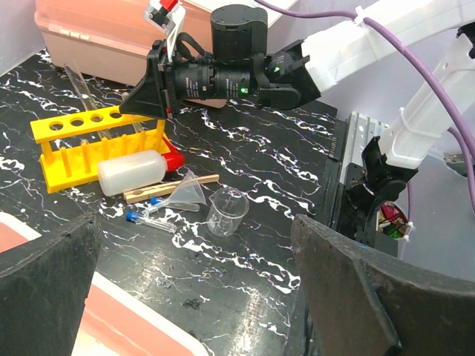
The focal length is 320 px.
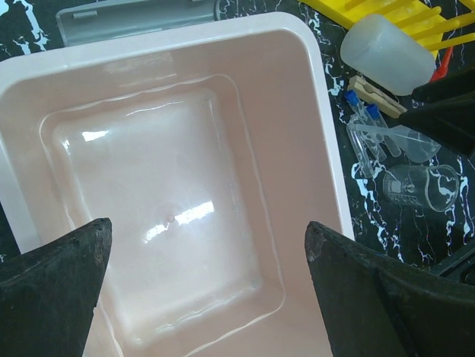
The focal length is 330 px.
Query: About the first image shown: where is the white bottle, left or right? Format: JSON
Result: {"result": "left"}
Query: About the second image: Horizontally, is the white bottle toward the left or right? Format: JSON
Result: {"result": "right"}
